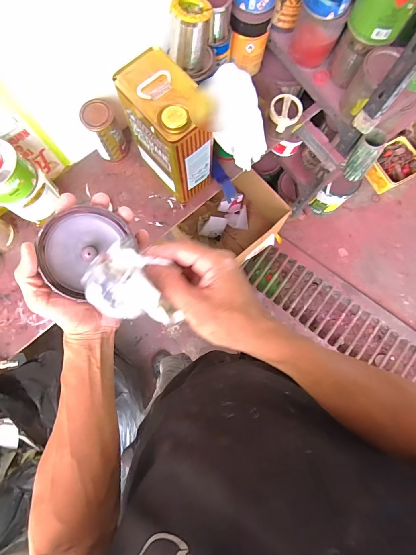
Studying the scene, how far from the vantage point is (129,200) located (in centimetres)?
73.6

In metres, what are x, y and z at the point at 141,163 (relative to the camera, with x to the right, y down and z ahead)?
(-0.166, -0.284, 0.763)

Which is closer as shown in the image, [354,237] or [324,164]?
[324,164]

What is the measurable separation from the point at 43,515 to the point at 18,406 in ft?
2.614

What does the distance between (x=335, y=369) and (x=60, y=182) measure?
0.756 m

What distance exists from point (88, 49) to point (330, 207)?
107.9 centimetres

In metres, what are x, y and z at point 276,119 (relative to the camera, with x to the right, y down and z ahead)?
(0.161, -0.371, 0.718)

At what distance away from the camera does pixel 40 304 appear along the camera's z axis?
0.328 meters

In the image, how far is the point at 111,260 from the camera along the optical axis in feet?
0.933

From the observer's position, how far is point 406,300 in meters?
1.393

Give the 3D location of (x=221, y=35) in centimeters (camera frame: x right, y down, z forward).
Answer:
(3.0, -52.7, 66.7)

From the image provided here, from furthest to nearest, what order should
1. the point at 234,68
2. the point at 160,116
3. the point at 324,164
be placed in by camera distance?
the point at 324,164 > the point at 234,68 > the point at 160,116

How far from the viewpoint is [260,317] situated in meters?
0.289

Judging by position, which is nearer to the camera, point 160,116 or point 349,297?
point 160,116

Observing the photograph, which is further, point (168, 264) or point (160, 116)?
point (160, 116)

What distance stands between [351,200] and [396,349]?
72.2 centimetres

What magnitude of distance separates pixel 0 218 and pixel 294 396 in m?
0.731

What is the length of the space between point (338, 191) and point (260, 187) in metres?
0.322

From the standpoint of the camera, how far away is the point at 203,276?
0.966 ft

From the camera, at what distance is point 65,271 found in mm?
349

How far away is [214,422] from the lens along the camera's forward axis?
1.030 feet

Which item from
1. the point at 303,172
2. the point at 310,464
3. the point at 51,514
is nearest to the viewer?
the point at 310,464

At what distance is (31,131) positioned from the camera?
0.622m
